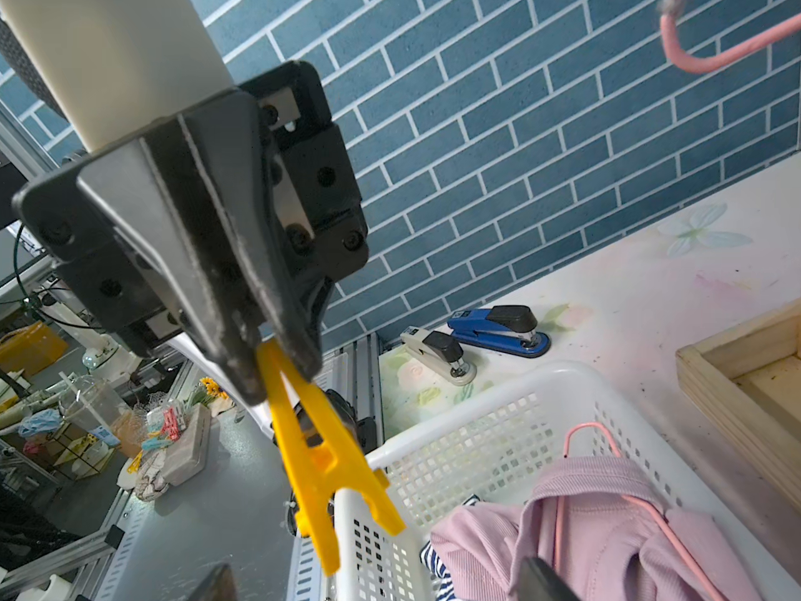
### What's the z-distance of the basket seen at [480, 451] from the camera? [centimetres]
The distance between the lens and the basket seen at [480, 451] is 41.6 cm.

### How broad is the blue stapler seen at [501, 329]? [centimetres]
Width-wise, the blue stapler seen at [501, 329] comes in at 6.2 cm.

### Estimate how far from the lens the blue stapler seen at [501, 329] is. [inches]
In this image, the depth of the blue stapler seen at [501, 329] is roughly 22.9 in.

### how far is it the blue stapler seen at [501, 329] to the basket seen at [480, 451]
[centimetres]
The distance from the blue stapler seen at [501, 329] to the basket seen at [480, 451] is 21.4 cm.

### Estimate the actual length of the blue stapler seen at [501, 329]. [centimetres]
The maximum extent of the blue stapler seen at [501, 329] is roughly 13.7 cm.

